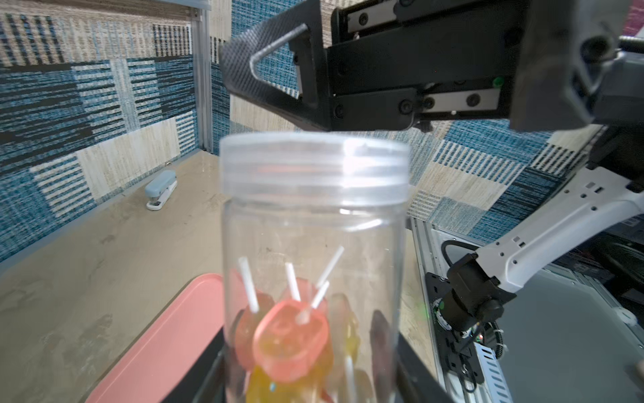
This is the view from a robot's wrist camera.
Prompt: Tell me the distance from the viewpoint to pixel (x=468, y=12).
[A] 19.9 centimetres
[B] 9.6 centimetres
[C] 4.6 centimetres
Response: B

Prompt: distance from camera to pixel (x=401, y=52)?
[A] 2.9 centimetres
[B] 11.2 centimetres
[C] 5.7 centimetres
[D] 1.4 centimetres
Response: B

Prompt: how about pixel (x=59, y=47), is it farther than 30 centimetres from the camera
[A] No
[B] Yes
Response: B

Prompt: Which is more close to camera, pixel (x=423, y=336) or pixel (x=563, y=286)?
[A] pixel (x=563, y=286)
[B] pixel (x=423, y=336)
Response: B

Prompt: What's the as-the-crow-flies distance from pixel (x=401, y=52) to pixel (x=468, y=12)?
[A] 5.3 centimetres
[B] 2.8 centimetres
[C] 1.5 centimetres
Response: B

